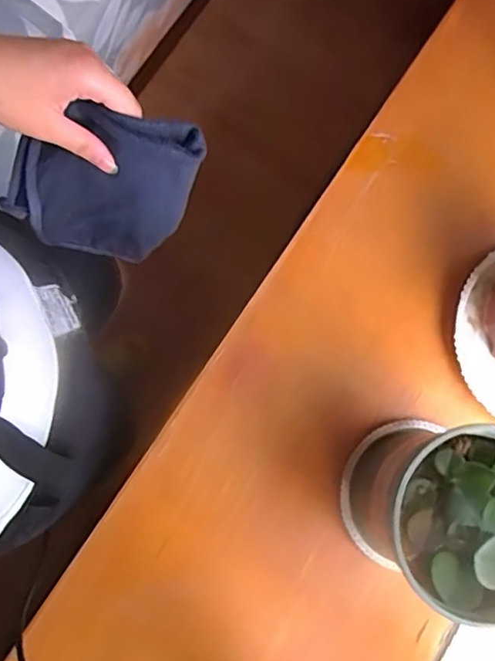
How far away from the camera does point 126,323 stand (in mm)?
1342

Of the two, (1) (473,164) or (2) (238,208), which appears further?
(2) (238,208)

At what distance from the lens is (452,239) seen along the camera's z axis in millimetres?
672

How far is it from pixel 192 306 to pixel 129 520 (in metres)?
0.764

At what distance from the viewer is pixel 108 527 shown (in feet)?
2.032

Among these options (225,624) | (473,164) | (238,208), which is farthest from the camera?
(238,208)

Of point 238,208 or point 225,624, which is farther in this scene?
point 238,208

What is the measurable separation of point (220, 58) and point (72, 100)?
4.034 ft

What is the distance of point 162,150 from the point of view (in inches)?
17.36

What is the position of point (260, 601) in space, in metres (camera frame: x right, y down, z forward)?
(0.014, 0.276, 0.611)

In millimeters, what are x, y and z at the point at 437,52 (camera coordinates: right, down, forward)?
(220, -320, 706)

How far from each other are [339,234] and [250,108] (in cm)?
95.4

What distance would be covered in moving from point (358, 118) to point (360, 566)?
3.798ft

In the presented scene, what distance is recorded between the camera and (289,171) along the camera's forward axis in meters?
1.518

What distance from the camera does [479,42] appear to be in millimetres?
706

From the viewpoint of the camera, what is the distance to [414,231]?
68.2 cm

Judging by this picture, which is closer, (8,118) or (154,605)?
(8,118)

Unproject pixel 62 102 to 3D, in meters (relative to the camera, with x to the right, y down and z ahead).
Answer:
(-0.124, -0.152, 0.407)

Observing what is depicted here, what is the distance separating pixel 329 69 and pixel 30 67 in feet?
4.194

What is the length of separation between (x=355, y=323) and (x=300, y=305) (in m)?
0.065

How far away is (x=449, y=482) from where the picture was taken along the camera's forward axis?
1.730 feet

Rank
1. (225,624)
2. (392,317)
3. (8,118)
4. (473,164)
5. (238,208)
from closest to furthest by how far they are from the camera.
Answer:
(8,118) < (225,624) < (392,317) < (473,164) < (238,208)

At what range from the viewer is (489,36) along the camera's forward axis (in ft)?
2.314
